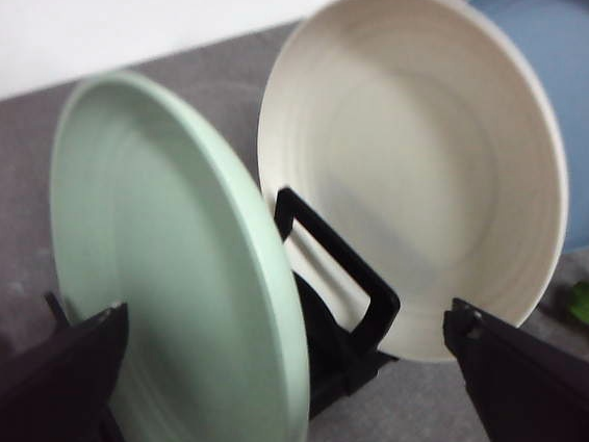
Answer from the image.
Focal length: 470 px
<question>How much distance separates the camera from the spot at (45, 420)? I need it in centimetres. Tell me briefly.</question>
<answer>The spot at (45, 420) has a depth from the camera of 9.2 centimetres.</answer>
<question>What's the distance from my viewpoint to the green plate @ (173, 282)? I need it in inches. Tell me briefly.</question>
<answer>The distance between the lens and the green plate @ (173, 282) is 8.2 inches.</answer>
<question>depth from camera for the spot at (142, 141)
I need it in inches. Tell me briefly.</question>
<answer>The spot at (142, 141) sits 7.8 inches from the camera.</answer>
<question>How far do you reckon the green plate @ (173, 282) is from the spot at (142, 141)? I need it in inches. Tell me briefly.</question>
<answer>Measured point to point, the green plate @ (173, 282) and the spot at (142, 141) are 2.4 inches apart.</answer>
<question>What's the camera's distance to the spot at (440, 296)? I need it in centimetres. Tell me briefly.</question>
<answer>The spot at (440, 296) sits 26.1 centimetres from the camera.</answer>
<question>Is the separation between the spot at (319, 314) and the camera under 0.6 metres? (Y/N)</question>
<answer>Y</answer>
